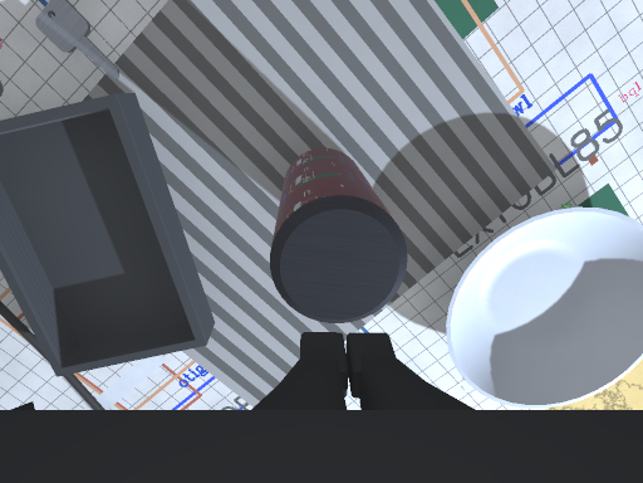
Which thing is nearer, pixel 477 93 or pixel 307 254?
pixel 307 254

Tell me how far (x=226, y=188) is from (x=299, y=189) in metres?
0.11

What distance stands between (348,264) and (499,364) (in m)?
0.22

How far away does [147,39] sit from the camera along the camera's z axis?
0.25 m

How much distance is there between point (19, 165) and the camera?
0.27 metres

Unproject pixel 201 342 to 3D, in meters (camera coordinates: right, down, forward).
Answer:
(-0.081, 0.069, 0.287)

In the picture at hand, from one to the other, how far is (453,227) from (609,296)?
0.425ft

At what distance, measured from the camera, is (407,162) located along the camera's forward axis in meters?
0.28

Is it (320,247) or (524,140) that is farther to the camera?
(524,140)

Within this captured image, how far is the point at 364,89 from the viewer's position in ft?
0.87

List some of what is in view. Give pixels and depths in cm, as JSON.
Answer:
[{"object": "key", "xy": [72, 33], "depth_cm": 24.4}, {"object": "bowl", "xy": [551, 308], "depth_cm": 32.0}, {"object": "tray", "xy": [96, 238], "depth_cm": 28.7}, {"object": "can", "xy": [334, 242], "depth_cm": 15.5}]

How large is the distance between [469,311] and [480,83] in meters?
0.16

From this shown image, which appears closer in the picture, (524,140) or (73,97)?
(73,97)

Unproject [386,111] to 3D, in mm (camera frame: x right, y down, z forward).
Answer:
(41, -83, 269)

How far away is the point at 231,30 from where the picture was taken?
0.25 metres

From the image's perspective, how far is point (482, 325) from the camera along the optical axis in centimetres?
32.1

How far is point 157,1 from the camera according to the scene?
0.24 meters

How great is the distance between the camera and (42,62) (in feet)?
0.83
